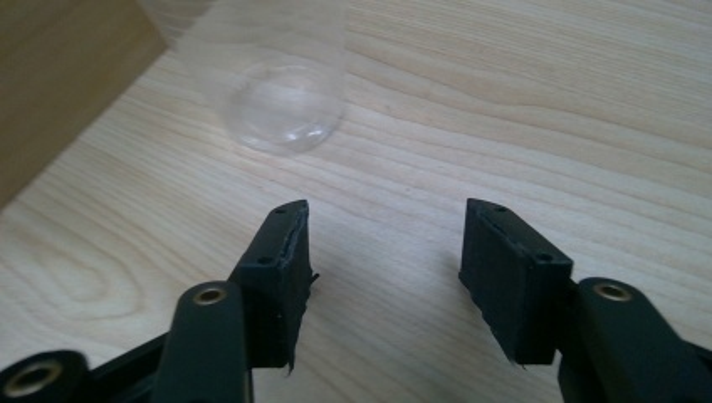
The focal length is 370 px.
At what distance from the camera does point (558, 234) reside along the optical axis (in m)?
0.116

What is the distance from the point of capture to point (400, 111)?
14.4 cm

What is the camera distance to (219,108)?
120mm

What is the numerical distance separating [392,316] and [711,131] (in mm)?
136

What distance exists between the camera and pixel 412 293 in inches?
4.29

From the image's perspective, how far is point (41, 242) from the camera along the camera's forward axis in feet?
0.401

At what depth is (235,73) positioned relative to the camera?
0.328 ft

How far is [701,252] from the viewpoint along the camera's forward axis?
4.37 inches

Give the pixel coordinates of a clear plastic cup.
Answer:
(281, 93)

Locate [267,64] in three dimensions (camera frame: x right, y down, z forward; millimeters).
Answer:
(-24, -37, 99)

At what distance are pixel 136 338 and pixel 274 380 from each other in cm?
4.3

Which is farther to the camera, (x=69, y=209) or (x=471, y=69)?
(x=471, y=69)

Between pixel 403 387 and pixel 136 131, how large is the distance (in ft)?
0.444

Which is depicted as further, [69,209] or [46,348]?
[69,209]

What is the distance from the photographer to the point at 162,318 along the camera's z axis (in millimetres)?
108

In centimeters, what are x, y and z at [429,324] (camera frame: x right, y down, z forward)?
(2.1, 3.5, 10.4)

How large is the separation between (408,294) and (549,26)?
0.143 m

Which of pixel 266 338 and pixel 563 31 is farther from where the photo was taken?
pixel 563 31
